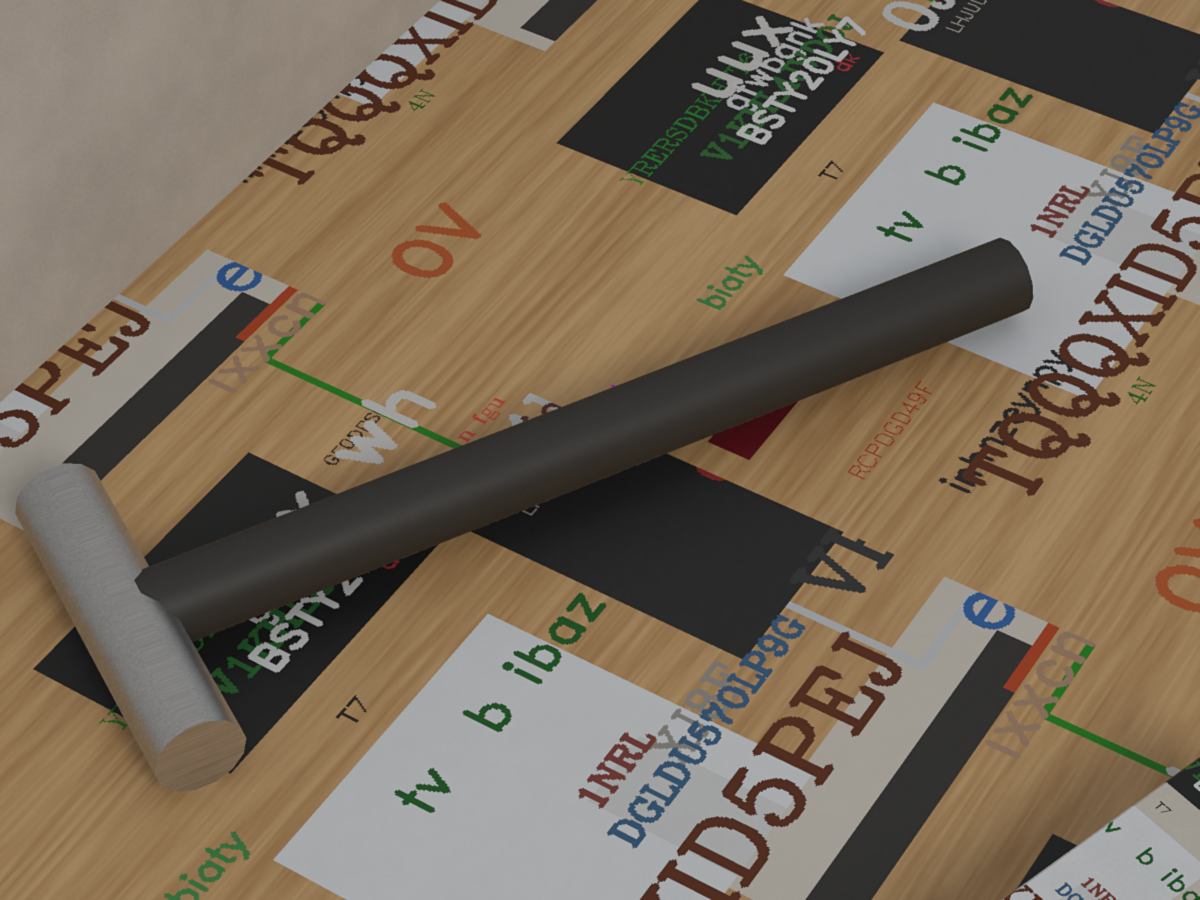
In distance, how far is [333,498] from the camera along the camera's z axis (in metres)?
0.843

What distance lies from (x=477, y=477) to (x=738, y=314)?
125mm

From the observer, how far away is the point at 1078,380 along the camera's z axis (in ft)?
2.970

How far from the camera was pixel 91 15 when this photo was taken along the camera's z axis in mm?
871

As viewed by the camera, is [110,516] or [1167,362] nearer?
[110,516]

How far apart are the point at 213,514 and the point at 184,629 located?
0.212ft

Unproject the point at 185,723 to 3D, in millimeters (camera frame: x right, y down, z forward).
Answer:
(-112, 74, 783)

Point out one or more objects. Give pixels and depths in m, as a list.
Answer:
- hammer (451, 496): 0.845 m

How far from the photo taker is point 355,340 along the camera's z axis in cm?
92.4

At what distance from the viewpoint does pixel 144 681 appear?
2.609 feet

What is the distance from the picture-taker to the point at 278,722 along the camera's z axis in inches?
32.14

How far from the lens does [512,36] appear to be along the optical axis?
1.031 metres

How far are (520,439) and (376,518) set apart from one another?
5.0 cm

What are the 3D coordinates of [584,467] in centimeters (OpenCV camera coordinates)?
(-0.5, 0.5, 86.1)

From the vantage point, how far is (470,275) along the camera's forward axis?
944 mm

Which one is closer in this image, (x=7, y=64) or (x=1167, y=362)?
(x=7, y=64)

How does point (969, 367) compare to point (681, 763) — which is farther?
point (969, 367)

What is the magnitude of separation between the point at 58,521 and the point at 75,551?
0.013 m
